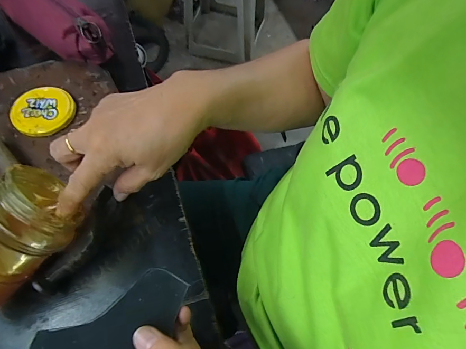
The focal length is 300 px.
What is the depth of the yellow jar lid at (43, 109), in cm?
37.4
